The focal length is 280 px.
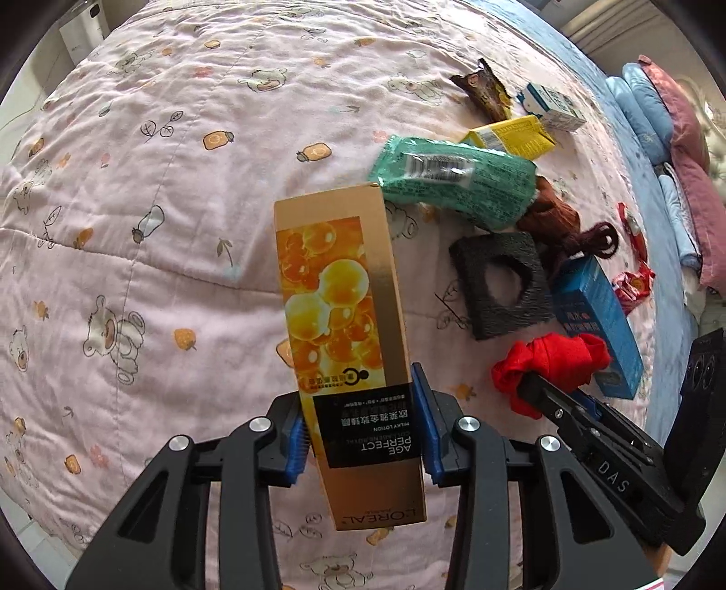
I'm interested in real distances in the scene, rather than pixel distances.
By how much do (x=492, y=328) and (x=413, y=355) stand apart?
5.5 centimetres

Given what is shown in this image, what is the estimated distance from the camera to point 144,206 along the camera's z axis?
0.423ft

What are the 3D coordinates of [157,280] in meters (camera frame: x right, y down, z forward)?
(-0.121, -0.014, 0.130)

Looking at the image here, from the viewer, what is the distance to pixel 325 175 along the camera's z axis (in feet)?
0.534

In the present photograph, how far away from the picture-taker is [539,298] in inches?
6.51

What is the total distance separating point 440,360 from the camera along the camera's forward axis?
17.4 cm

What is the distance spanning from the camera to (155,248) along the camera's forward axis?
130mm

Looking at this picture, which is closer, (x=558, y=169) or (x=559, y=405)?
(x=559, y=405)

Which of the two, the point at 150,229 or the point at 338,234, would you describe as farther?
the point at 150,229

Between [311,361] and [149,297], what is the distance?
0.394ft

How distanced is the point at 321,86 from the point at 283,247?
0.181 metres

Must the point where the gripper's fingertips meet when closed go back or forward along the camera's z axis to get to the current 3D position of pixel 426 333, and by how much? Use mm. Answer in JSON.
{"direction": "forward", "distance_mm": 42}

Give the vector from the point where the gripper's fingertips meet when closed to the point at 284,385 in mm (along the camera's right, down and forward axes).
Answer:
(-44, 11, 15)

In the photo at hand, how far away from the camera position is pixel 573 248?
0.174 meters

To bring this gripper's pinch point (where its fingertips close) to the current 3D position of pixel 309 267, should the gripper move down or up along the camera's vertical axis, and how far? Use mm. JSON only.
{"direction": "up", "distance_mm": 46}

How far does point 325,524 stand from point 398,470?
11.1 centimetres

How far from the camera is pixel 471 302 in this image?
17.1 centimetres

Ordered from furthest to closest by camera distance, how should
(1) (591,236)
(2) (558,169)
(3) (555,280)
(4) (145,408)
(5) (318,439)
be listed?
(2) (558,169)
(3) (555,280)
(1) (591,236)
(4) (145,408)
(5) (318,439)

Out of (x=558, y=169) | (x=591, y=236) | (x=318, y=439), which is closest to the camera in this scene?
(x=318, y=439)

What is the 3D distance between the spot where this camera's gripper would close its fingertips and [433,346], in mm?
63

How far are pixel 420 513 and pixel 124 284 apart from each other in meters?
0.194

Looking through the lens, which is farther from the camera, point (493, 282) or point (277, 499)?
point (493, 282)

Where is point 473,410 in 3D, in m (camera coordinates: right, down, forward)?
(0.077, 0.075, 0.176)

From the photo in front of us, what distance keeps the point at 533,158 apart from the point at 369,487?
0.233 metres

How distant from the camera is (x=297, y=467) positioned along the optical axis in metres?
0.070

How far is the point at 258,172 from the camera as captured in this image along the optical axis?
15.2 centimetres

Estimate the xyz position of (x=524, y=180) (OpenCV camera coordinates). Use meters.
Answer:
(0.097, -0.074, 0.137)
